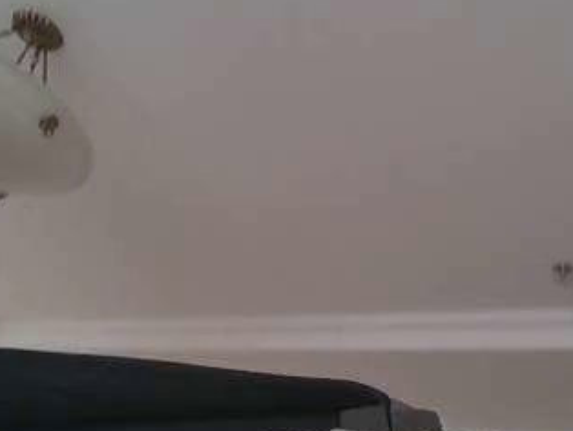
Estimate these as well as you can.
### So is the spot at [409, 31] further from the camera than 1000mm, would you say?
yes

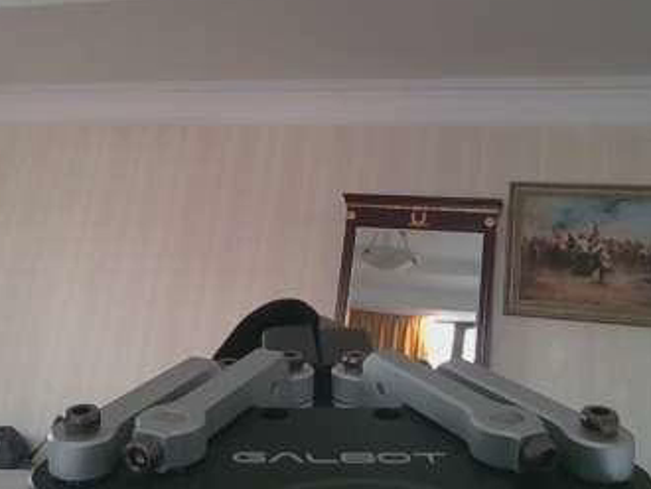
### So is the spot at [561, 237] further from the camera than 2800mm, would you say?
yes

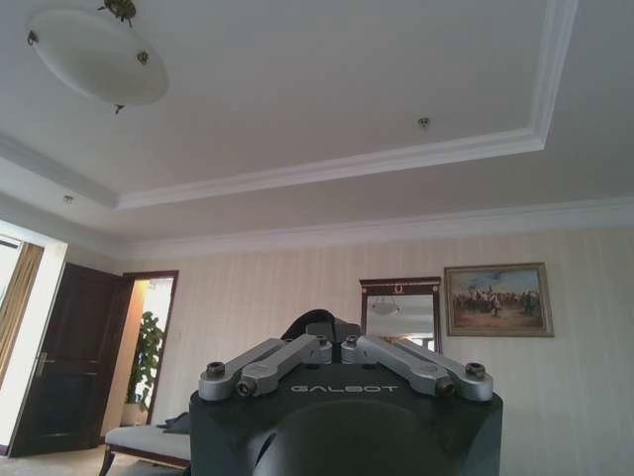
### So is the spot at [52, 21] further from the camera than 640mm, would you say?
yes

